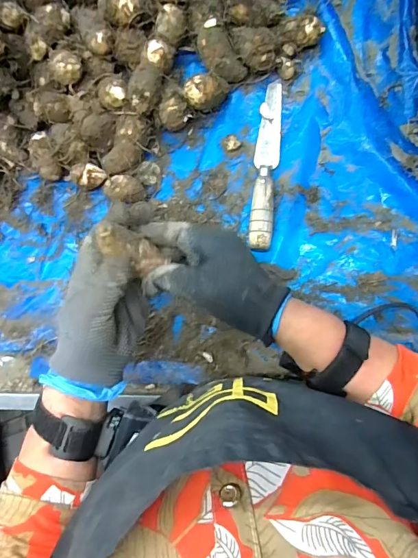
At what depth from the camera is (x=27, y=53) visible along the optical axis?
0.46 meters

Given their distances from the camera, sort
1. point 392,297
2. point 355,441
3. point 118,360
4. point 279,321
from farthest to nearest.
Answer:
point 392,297, point 118,360, point 279,321, point 355,441

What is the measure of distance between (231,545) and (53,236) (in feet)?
1.35

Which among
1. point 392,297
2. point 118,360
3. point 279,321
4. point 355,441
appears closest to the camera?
point 355,441

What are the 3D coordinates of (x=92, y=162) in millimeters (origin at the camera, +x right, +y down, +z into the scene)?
(-142, -142, 476)

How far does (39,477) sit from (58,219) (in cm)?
30.1

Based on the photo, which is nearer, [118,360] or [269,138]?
[118,360]

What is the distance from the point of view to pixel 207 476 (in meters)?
0.24

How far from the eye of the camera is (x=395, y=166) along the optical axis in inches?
17.46

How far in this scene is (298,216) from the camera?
0.46 meters

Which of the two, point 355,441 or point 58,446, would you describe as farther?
point 58,446

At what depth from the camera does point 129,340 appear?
14.14 inches

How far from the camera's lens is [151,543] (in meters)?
0.21

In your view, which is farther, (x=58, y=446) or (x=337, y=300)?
(x=337, y=300)

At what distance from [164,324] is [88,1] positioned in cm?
39.5

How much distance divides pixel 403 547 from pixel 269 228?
32.2 centimetres

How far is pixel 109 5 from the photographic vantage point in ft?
1.47

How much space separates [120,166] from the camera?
0.47 m

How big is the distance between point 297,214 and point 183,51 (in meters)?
0.24

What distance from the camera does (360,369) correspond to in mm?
317

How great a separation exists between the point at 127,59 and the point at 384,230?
1.195ft

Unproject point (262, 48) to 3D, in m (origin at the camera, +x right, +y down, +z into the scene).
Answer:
(0.060, -0.260, 0.440)

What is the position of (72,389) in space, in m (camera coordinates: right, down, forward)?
(-0.115, 0.093, 0.328)
